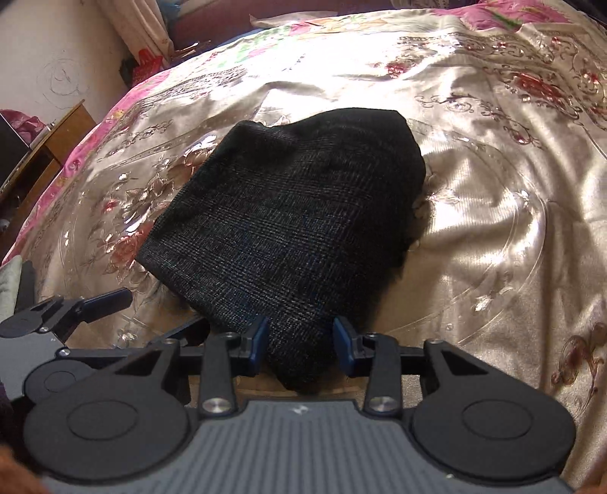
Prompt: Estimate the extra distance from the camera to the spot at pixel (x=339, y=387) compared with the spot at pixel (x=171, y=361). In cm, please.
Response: The distance from the camera to the spot at pixel (x=339, y=387) exceeds that to the spot at pixel (x=171, y=361) by 9.0 centimetres.

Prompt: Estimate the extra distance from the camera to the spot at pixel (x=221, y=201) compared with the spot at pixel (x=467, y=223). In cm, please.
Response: The distance from the camera to the spot at pixel (x=221, y=201) exceeds that to the spot at pixel (x=467, y=223) by 3.6 centimetres.

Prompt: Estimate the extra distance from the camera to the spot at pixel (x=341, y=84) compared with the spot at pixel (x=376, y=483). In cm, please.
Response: The distance from the camera to the spot at pixel (x=341, y=84) exceeds that to the spot at pixel (x=376, y=483) by 34.5 centimetres.

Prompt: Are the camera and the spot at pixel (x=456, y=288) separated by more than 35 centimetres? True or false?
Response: false

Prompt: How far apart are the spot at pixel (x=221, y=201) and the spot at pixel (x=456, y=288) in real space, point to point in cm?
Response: Measured in 3D, the distance from the spot at pixel (x=221, y=201) to the spot at pixel (x=456, y=288) is 19.3 centimetres.

